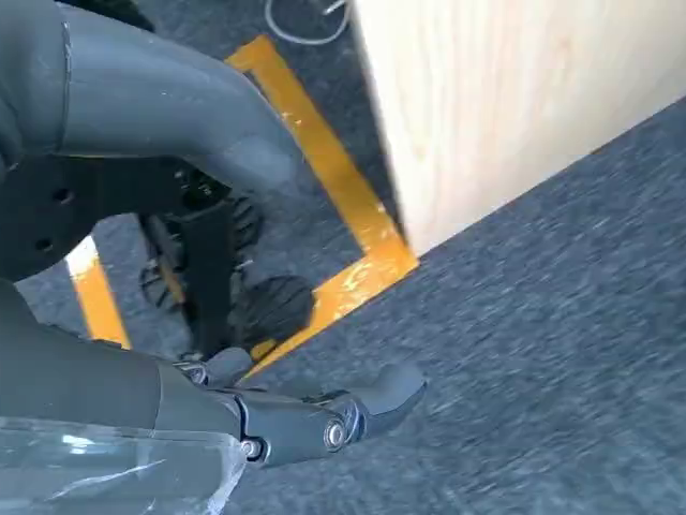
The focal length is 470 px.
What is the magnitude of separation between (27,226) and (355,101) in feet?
2.156

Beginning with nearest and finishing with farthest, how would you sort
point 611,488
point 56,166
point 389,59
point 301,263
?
1. point 56,166
2. point 389,59
3. point 611,488
4. point 301,263

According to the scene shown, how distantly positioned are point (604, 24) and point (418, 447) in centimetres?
48.7

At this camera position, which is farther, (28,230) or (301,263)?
(301,263)

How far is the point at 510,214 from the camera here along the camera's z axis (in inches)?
26.44

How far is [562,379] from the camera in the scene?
585 millimetres

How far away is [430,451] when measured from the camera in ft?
1.900

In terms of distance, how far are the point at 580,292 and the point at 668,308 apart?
0.315 feet

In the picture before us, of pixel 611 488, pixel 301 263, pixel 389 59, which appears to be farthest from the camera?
pixel 301 263

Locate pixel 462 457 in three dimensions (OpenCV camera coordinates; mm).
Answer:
(143, 242, 571)

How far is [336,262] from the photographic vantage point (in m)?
0.694

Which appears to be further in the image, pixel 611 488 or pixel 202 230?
pixel 611 488

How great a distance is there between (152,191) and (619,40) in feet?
1.481

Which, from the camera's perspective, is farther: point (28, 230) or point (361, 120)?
point (361, 120)

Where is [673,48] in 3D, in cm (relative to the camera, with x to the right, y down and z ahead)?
(36.5, -23.2, 54.7)

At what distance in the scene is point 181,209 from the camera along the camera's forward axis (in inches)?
14.01

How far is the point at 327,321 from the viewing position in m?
0.662

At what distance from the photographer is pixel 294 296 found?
67.1 cm

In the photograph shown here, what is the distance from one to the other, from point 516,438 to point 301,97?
2.058 feet

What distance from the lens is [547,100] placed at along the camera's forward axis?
1.602ft

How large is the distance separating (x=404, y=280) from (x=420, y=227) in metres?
0.100

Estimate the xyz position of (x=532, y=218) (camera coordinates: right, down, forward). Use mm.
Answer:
(259, -54, 665)

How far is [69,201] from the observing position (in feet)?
0.723
